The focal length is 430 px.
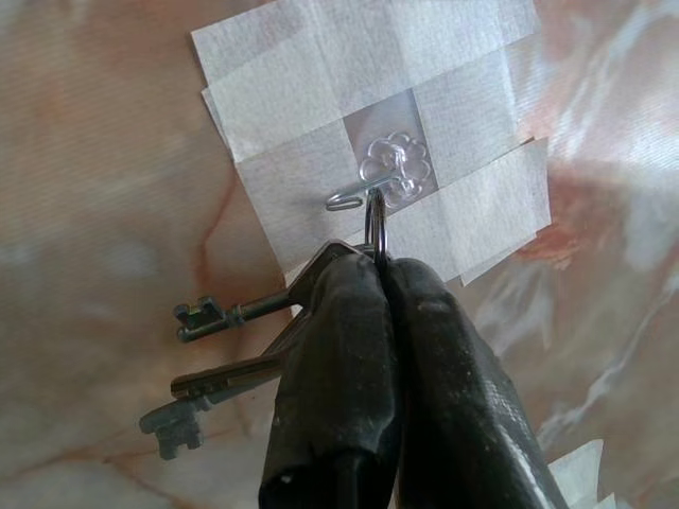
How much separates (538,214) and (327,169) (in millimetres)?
86

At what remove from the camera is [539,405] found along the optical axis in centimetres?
19.9

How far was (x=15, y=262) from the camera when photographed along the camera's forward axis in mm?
110

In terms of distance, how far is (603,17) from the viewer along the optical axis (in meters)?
0.142

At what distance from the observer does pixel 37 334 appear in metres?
0.118

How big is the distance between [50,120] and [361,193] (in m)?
0.085

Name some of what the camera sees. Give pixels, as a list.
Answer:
- clear hook [387, 175]
- key ring [377, 225]

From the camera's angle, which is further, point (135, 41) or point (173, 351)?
point (173, 351)

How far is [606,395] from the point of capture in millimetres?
214

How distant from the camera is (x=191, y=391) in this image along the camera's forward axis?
0.401ft

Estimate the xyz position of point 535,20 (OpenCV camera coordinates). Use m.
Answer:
(0.063, -0.073, 0.134)

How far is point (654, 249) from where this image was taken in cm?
18.9

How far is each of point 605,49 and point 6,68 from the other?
0.584ft

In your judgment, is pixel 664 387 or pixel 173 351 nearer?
pixel 173 351

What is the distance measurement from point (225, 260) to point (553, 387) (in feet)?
0.539

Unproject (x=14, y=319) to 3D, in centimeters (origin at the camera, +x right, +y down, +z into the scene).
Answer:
(-8.8, 1.9, 11.5)

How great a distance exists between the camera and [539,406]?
0.655ft

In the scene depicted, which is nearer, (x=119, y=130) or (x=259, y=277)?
(x=119, y=130)
